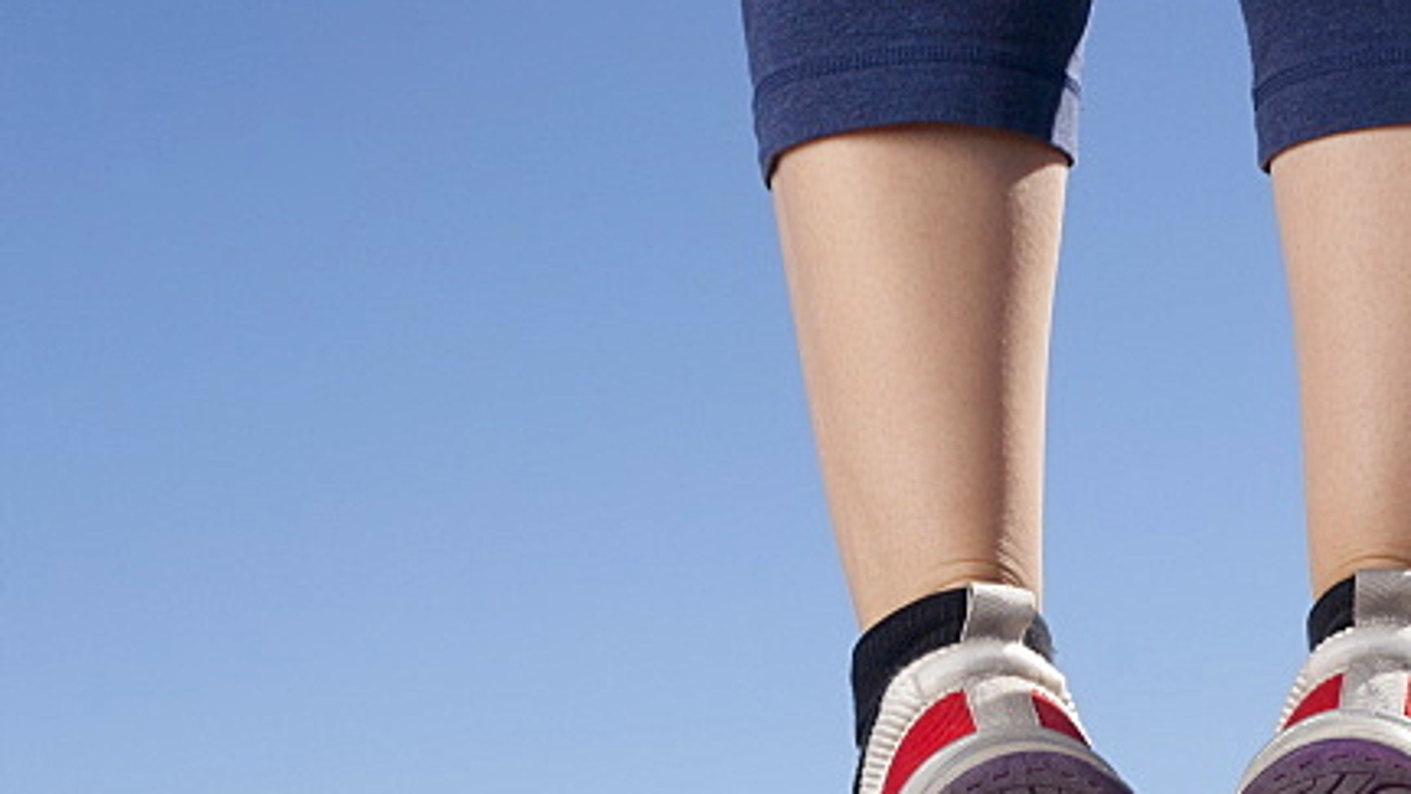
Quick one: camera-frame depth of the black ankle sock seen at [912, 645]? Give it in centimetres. 105.3 centimeters
